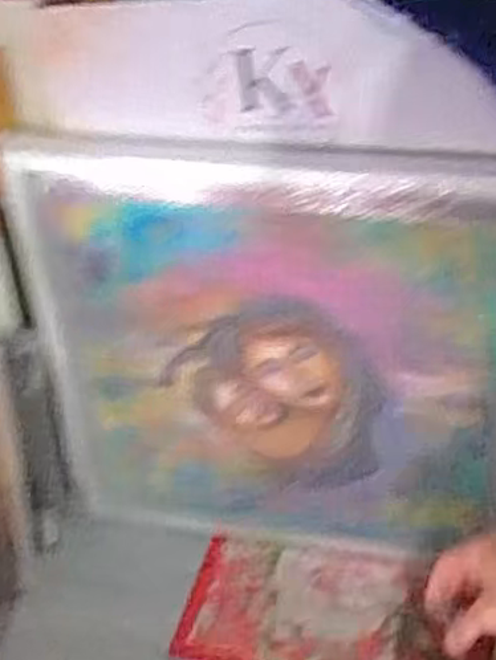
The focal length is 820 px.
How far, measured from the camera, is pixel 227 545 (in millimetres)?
1505

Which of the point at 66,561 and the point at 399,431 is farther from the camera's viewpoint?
the point at 66,561

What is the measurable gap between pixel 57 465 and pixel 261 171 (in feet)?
2.230

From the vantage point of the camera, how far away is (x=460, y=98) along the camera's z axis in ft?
3.022

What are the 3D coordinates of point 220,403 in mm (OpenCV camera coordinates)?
(-40, 110, 1292)

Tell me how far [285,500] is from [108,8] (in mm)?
840

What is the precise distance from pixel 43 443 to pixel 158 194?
540 millimetres

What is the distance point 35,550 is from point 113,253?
612mm

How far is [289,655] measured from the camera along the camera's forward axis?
1.377 metres

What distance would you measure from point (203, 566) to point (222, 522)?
3.50 inches

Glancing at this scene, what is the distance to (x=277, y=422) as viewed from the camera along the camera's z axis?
129.2 cm

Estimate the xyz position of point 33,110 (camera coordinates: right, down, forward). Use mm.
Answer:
(-296, -306, 1124)

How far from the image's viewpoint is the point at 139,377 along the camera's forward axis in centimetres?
127.7

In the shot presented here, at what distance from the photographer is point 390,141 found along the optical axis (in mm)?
984

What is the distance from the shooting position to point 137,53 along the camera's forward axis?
0.996 meters

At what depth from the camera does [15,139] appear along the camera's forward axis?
1127 millimetres

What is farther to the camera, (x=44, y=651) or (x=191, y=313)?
(x=44, y=651)

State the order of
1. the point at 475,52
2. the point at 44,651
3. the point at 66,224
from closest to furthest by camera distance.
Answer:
the point at 475,52, the point at 66,224, the point at 44,651

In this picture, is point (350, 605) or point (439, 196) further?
point (350, 605)

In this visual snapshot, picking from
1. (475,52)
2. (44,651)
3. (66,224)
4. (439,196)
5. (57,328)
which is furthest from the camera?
(44,651)

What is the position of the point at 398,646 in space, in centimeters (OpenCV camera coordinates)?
(24.1, 49.6, 135.1)

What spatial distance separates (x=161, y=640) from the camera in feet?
4.858

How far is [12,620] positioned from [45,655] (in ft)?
0.293
